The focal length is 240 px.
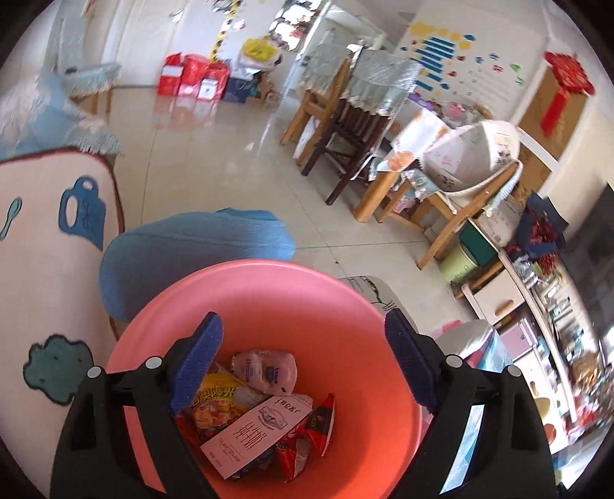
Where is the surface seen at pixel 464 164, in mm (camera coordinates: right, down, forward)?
(907, -484, 1029)

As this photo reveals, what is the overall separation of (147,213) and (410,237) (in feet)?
5.24

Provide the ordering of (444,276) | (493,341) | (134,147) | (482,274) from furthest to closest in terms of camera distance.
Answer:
(444,276), (482,274), (134,147), (493,341)

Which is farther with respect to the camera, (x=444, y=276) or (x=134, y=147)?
(x=444, y=276)

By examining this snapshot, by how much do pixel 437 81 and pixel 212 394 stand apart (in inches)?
96.87

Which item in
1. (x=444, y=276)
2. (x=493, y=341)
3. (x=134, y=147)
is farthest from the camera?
(x=444, y=276)

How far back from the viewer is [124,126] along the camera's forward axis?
1.13 m

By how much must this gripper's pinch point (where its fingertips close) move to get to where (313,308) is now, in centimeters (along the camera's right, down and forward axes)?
(1.0, 1.7, 7.8)

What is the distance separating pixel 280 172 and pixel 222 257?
1.30 m

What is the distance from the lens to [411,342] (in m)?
0.08

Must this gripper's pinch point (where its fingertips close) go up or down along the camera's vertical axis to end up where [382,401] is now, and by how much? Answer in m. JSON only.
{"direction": "down", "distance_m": 0.098}

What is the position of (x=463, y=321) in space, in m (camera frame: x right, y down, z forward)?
(0.994, 0.436, 1.169)

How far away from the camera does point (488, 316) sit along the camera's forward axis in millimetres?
1086

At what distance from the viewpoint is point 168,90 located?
5.758 feet

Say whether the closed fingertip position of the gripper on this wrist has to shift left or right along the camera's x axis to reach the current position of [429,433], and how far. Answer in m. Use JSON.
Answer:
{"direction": "right", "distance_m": 0.032}

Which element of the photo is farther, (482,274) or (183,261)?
(482,274)

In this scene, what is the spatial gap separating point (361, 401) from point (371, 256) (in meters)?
1.06

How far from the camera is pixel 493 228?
1154 millimetres

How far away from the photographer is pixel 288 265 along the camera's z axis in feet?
0.62

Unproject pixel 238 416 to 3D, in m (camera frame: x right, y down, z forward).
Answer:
(-0.074, 0.190, 0.214)

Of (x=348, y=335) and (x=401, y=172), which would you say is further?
(x=401, y=172)

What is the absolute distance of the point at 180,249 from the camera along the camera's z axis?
206 millimetres

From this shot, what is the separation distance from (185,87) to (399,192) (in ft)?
7.73

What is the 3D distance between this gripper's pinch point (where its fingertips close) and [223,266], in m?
0.07

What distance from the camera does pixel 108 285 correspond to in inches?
6.48

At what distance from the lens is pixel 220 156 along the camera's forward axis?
1305mm
